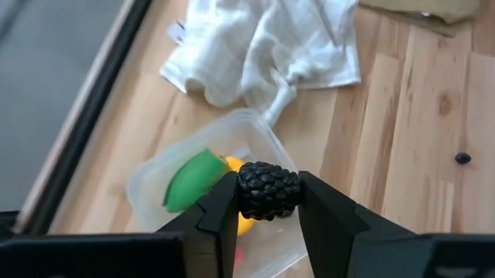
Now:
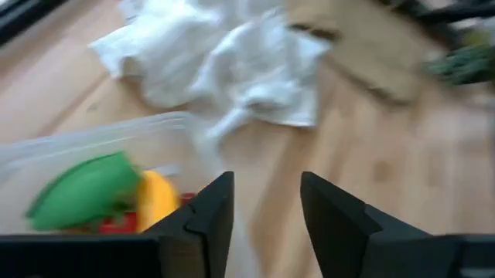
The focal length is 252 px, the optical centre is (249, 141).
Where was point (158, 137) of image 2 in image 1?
[228, 129]
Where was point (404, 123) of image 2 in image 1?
[470, 41]
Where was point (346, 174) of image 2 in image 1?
[401, 118]
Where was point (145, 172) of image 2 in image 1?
[227, 159]
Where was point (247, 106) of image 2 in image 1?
[290, 83]
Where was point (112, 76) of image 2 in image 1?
[181, 91]
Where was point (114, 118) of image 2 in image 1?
[192, 124]
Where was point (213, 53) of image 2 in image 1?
[250, 47]
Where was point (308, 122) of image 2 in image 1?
[352, 78]
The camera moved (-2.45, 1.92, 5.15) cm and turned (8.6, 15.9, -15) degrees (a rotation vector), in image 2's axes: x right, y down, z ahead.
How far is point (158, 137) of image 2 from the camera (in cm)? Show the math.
Match in image 1: (228, 129)
Lens distortion: small
With the camera's turn undone = (228, 129) rotated by (-8.6, -15.9, 15) degrees = (154, 152)
Shift in y = 152 − 137 = 15 px
Pixels from centre = 152 − 141 = 11 px
Depth = (focal length × move down − pixels from centre × move ahead) ÷ shift = (252 × 1.92 − 11 × 5.15) ÷ 15 = (483.84 − 56.65) ÷ 15 = 427.19 ÷ 15 = 28.5 cm
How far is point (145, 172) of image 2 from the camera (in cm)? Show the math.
Match in image 1: (227, 159)
Lens distortion: small
With the camera's turn undone = (227, 159) rotated by (-8.6, -15.9, 15) degrees = (143, 183)
Shift in y = 183 − 172 = 11 px
Pixels from centre = 183 − 141 = 42 px
Depth = (focal length × move down − pixels from centre × move ahead) ÷ shift = (252 × 1.92 − 42 × 5.15) ÷ 11 = (483.84 − 216.3) ÷ 11 = 267.54 ÷ 11 = 24.3 cm
